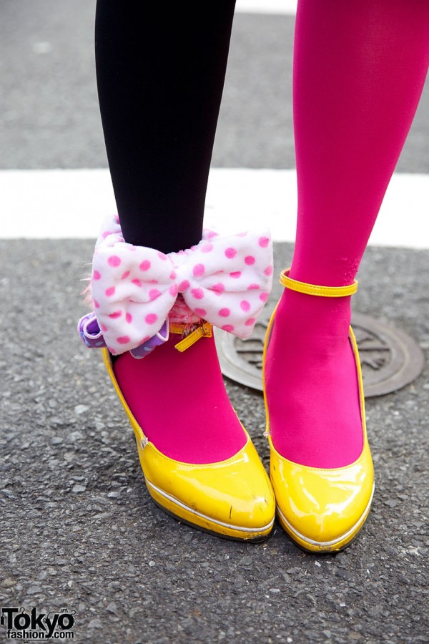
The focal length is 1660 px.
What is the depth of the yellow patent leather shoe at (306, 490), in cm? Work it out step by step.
Edge pixels: (288, 270), (311, 552)
Actual span across the view ≈ 22.1 cm
Span in the image = √((311 − 288)² + (552 − 270)²) = 283 px
Distance = focal length × actual span ÷ span in the image = 1660 × 22.1 ÷ 283 = 129.6 cm
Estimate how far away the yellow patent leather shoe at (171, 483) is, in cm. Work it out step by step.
Edge pixels: (104, 350), (267, 535)
Actual span across the view ≈ 19.4 cm
Span in the image = √((267 − 104)² + (535 − 350)²) = 247 px
Distance = focal length × actual span ÷ span in the image = 1660 × 19.4 ÷ 247 = 130.4 cm
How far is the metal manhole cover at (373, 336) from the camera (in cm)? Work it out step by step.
Edge pixels: (218, 355), (424, 355)
Actual span across the view ≈ 19.5 cm
Span in the image = 424 − 218 = 206 px
Distance = focal length × actual span ÷ span in the image = 1660 × 19.5 ÷ 206 = 157.1 cm
